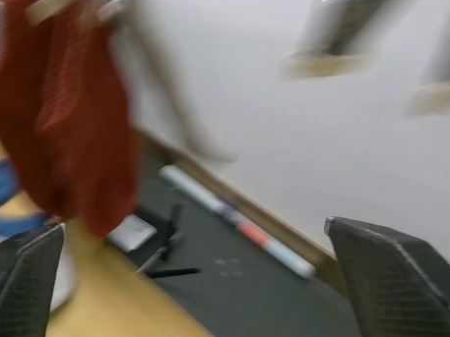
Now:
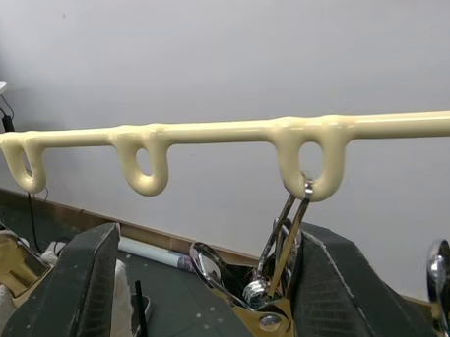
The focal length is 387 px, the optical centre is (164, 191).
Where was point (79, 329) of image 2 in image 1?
on the gripper
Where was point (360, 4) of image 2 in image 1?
out of view
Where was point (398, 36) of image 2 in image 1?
out of view
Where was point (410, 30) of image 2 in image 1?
out of view
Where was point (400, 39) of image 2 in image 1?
out of view
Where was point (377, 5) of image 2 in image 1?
out of view
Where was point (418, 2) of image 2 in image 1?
out of view
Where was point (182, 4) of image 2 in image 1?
out of view
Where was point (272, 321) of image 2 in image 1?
moved
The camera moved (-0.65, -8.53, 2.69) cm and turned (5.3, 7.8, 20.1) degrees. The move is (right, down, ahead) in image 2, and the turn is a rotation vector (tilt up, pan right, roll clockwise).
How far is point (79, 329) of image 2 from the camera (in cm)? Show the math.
Match in image 1: it moves with the camera, so can't triangulate
Estimated depth ~ 6.2 cm
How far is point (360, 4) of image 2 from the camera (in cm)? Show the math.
Match in image 1: out of view, so can't triangulate
Estimated depth ~ 67.5 cm
